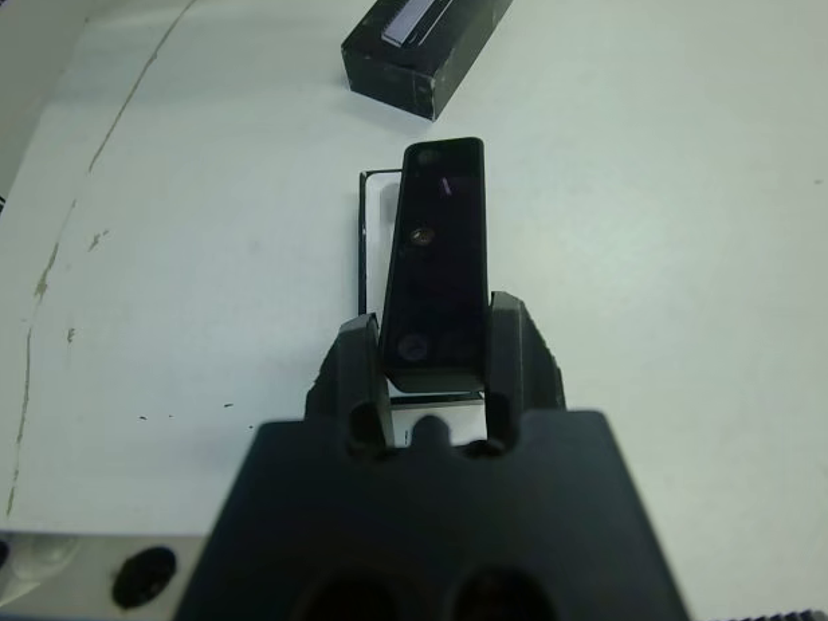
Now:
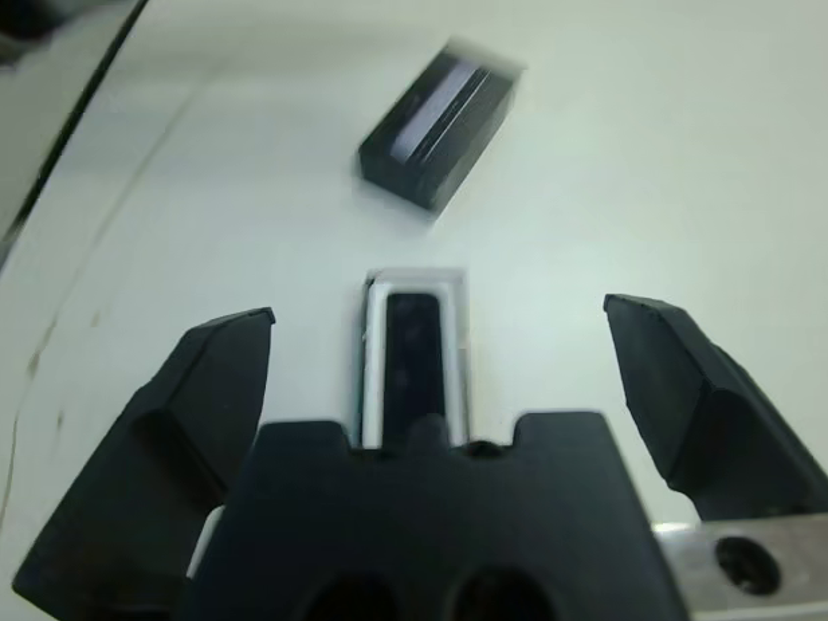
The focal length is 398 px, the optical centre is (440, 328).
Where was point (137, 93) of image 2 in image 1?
[123, 22]
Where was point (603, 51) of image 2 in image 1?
out of view
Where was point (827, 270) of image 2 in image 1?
out of view
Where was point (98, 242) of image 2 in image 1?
[95, 167]
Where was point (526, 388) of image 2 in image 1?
[537, 286]
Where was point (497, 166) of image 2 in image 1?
[498, 61]
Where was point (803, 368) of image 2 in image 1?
out of view
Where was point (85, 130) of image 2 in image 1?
[76, 64]
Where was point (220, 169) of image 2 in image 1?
[208, 87]
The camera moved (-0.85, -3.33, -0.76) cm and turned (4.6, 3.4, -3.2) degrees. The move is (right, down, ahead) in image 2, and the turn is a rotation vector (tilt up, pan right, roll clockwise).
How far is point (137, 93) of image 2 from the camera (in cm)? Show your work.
Match in image 1: (123, 22)
Lens distortion: too large to triangulate
Depth ≈ 25.8 cm
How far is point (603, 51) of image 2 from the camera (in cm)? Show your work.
Match in image 1: out of view, so can't triangulate
Depth ≈ 31.8 cm
